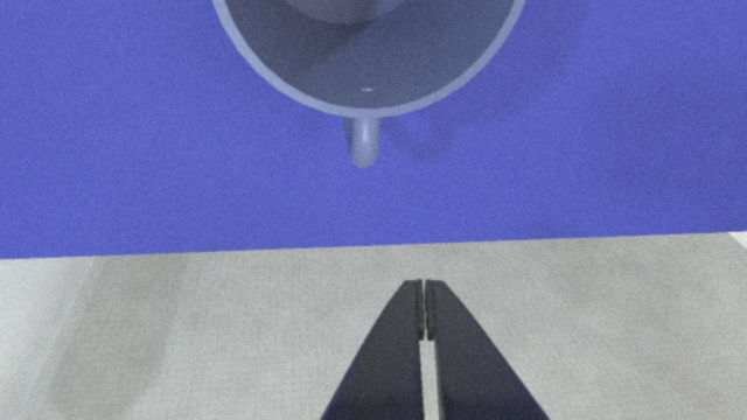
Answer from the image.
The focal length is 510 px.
the spot at pixel [361, 179] left-right relation to gripper = left
estimated depth of the spot at pixel [361, 179] = 28.0 cm
the spot at pixel [738, 230] lateral offset from jaws = right: 23.1 cm
forward reach from the fingertips to the spot at pixel [738, 230] = 16.5 cm
